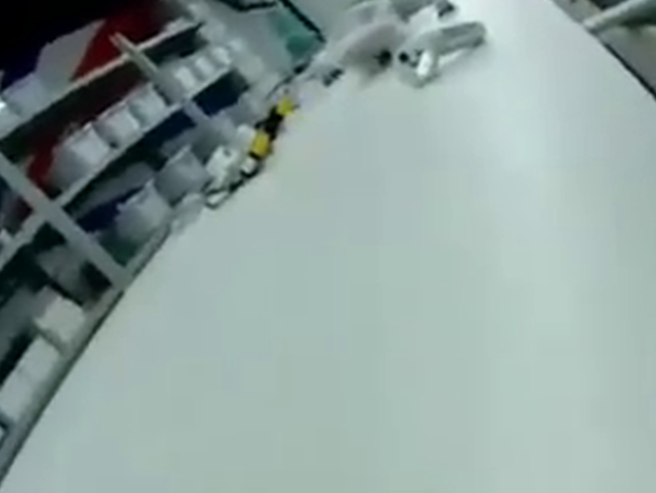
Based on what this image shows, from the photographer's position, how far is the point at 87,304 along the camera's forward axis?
9.234ft

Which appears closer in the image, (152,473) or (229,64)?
(152,473)

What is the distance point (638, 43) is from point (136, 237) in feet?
9.498

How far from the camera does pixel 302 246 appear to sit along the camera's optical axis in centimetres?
43.7

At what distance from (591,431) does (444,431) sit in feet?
0.183

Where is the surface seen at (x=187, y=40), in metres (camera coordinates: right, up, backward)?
(-1.320, 2.066, -4.446)

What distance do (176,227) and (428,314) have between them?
49.41 inches

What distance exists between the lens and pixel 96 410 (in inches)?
22.22

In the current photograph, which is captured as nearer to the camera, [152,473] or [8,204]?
[152,473]

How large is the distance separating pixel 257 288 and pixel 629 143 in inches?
12.58

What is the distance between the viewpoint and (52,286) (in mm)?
2717

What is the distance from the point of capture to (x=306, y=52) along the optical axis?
1.872 meters

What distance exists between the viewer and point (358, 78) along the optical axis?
3.783 feet

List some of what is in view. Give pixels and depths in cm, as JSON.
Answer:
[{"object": "table", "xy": [498, 311], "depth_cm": 19.1}]

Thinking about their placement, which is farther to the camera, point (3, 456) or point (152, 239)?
point (152, 239)

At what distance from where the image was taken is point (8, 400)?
1980mm

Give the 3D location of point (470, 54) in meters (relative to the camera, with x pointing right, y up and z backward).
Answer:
(0.174, 0.247, -0.575)

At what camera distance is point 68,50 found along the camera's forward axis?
368.6 centimetres
